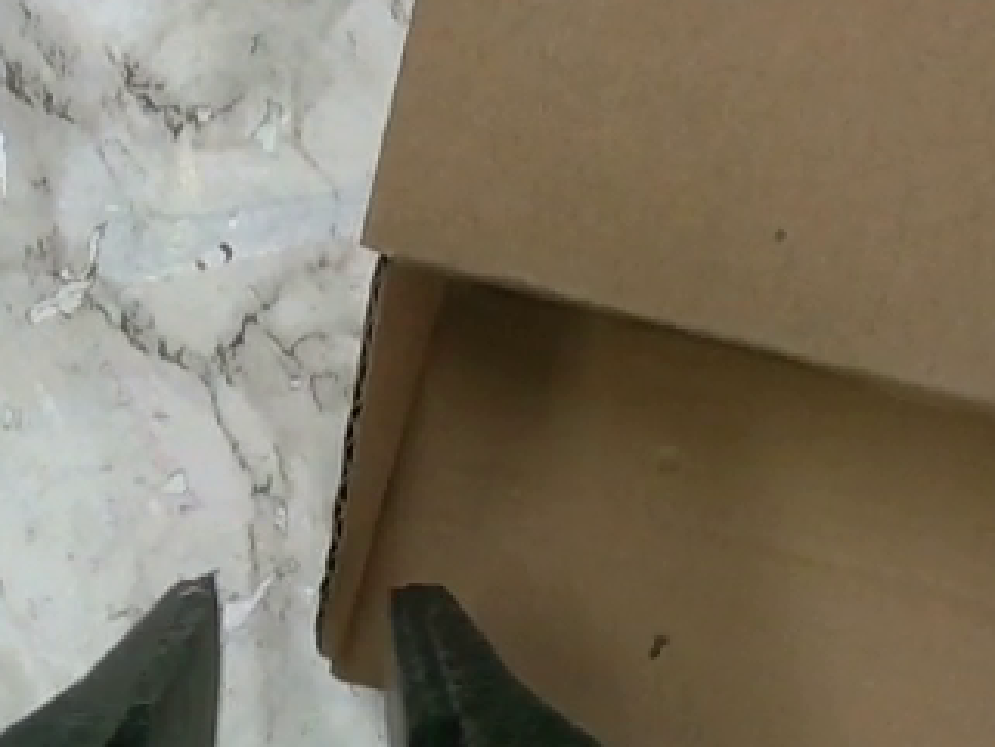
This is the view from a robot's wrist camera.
**Question:** What direction, left or right, puts the gripper in line with the brown cardboard box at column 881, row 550?
**Answer:** right

**Question:** How much more must the gripper move forward for its fingers to be level with the brown cardboard box? In millimetres, please. Leave out the unit.
**Answer:** 11

